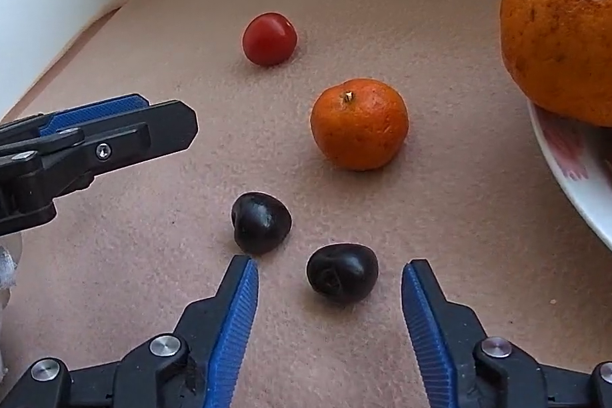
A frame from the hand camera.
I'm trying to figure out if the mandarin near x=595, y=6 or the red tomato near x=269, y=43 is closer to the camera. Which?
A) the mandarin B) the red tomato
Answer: A
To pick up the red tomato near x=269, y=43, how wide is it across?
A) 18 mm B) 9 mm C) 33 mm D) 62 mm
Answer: C
